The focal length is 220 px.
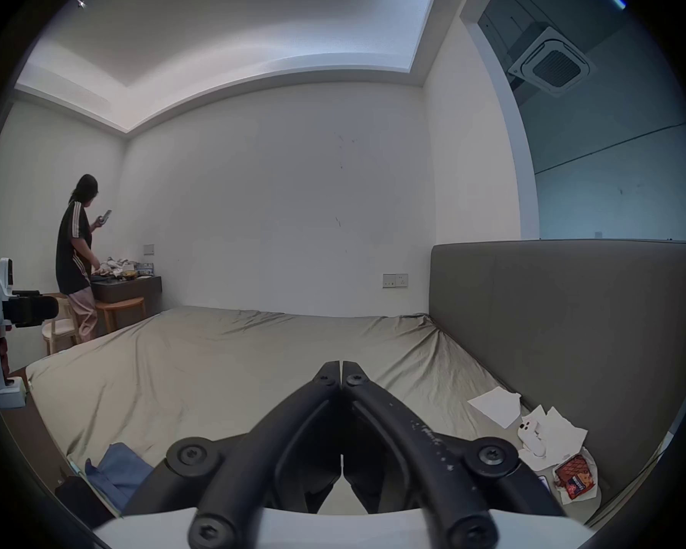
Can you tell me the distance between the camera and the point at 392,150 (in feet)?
4.447

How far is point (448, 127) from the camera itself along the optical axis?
102.9 cm

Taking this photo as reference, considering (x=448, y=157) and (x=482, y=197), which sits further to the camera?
(x=448, y=157)

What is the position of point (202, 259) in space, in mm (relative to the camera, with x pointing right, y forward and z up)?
(-1106, 1481, 112)

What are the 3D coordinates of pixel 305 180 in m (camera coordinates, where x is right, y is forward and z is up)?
(-0.260, 1.399, 0.648)

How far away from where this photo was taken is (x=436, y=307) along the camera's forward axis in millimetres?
1271

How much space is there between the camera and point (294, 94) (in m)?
1.323

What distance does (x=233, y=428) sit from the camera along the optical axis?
1.421 ft

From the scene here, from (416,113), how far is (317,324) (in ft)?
5.626

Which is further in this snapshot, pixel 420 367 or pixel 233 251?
pixel 233 251

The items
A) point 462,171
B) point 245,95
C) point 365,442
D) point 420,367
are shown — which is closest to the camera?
point 365,442

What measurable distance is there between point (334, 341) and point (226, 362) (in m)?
0.523

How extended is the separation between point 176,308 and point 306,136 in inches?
66.35

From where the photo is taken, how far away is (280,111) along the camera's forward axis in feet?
4.403

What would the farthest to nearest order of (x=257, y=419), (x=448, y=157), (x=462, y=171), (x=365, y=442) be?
(x=448, y=157)
(x=462, y=171)
(x=257, y=419)
(x=365, y=442)

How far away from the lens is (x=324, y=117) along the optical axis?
1.343 meters

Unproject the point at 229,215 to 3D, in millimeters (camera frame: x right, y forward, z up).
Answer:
(-850, 1439, 435)

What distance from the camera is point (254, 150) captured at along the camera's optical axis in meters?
1.382

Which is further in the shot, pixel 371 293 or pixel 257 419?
pixel 371 293

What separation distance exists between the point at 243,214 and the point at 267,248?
315 millimetres

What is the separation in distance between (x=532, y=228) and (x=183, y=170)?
2.353 metres

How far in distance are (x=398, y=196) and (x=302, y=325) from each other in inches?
41.68

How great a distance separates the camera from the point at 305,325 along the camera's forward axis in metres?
1.298
